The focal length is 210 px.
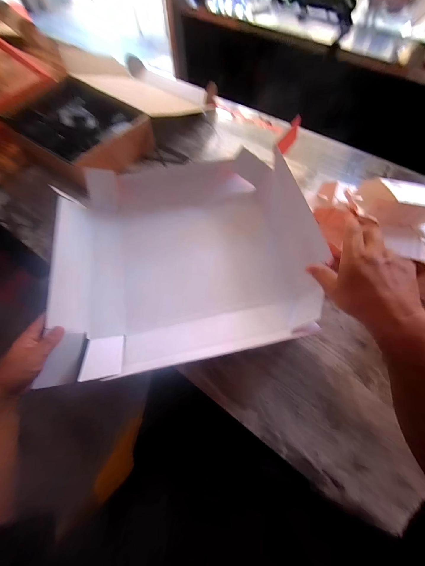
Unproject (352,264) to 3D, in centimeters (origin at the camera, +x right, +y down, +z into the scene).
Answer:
(17.1, -2.3, 25.1)

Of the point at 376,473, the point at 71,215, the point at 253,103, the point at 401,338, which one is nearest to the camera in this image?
the point at 401,338

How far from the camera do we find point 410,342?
0.212 meters

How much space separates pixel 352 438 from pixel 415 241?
0.383 m

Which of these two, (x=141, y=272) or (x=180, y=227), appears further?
(x=180, y=227)

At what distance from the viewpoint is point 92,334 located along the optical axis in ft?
1.327

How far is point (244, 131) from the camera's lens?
68.3cm

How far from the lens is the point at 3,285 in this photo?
4.089ft

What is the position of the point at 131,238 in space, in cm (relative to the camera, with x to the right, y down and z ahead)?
(-19.4, -10.8, 50.3)

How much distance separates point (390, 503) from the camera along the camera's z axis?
30.7 cm

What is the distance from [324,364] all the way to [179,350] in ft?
0.904

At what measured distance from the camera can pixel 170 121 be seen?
686mm

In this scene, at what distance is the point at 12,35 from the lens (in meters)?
1.107

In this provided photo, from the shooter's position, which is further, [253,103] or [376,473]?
[253,103]

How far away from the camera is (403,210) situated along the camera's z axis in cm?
40.7

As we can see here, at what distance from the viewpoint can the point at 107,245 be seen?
477mm

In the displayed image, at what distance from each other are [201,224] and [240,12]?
1057 mm

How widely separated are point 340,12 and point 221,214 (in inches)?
37.53

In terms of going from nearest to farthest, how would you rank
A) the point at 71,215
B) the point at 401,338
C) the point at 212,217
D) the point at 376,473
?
the point at 401,338
the point at 376,473
the point at 71,215
the point at 212,217

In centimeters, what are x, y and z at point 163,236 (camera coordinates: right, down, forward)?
(-12.3, -11.6, 52.2)

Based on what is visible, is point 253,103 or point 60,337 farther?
point 253,103

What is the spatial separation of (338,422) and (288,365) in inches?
4.60

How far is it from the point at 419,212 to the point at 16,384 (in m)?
0.764
